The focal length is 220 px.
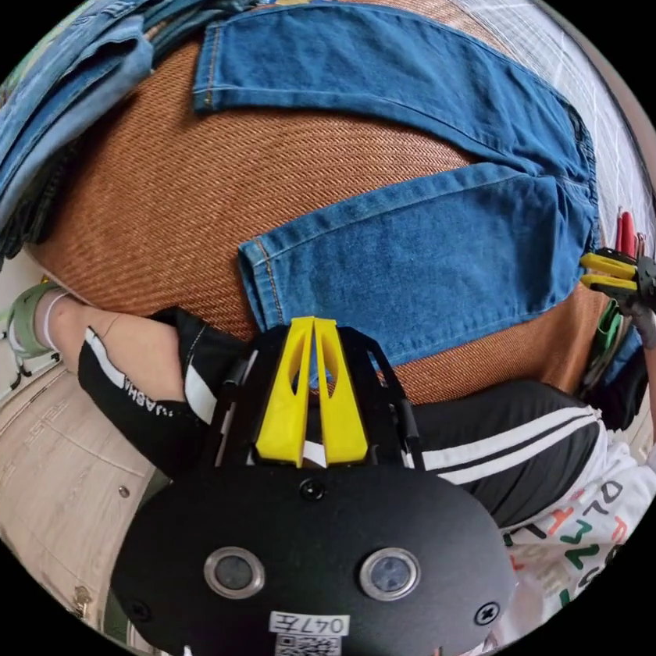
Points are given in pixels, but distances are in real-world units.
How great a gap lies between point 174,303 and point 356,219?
0.379 meters

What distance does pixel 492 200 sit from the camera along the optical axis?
354mm

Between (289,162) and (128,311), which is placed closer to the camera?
(289,162)

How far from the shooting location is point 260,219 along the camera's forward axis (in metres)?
0.326

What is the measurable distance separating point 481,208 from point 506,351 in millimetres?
409

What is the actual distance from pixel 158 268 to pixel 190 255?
8.0 centimetres

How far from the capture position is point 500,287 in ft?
1.453

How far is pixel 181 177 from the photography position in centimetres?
26.7

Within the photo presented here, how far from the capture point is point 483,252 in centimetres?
40.3

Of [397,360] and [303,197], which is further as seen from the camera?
[397,360]

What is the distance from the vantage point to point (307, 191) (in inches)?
12.64

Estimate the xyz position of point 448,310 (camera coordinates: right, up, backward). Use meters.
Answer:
(0.264, 0.037, -0.438)

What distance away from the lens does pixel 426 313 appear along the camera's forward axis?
1.417 ft

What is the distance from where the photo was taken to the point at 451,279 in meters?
0.413

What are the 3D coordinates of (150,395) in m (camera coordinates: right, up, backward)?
(-0.299, -0.118, -0.286)

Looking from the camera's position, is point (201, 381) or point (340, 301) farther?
point (340, 301)

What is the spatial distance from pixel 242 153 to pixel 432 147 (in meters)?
0.352

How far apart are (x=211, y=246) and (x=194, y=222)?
54 mm

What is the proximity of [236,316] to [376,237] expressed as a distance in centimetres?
29.6

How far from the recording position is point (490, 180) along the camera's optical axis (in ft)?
1.066

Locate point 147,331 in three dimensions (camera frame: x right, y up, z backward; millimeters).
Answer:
(-342, -9, -331)
